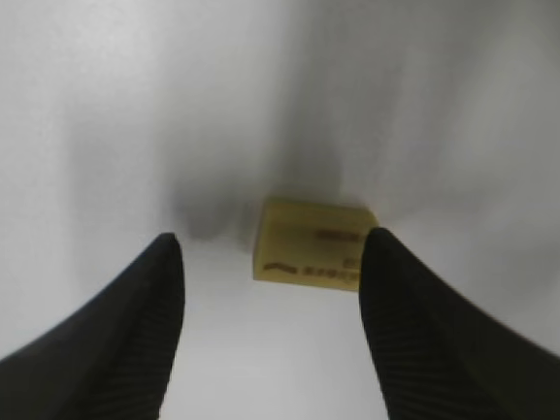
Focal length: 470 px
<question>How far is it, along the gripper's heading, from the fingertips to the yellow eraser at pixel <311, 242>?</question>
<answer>0.006 metres.</answer>
